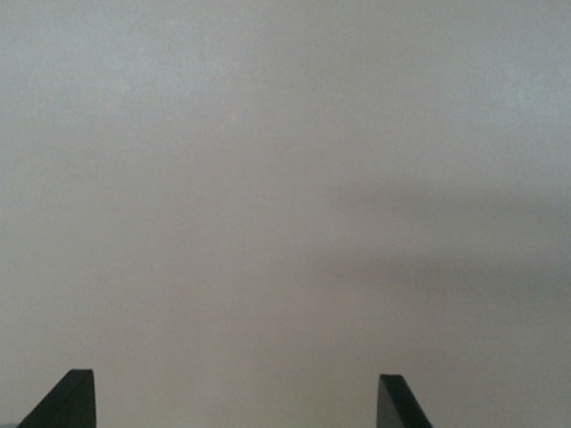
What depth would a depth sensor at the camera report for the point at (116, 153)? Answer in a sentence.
In camera coordinates, the point at (116, 153) has a depth of 0.621 m.
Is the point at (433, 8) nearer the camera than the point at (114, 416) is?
yes
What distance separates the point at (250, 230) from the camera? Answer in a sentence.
The point at (250, 230) lies at roughly 0.644 m from the camera.
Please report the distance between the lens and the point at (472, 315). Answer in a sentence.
The camera sees the point at (472, 315) at a depth of 0.671 m.
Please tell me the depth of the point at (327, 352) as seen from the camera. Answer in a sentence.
Along the camera's viewing axis, the point at (327, 352) is 0.679 m out.
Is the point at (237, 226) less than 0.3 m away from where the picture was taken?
no
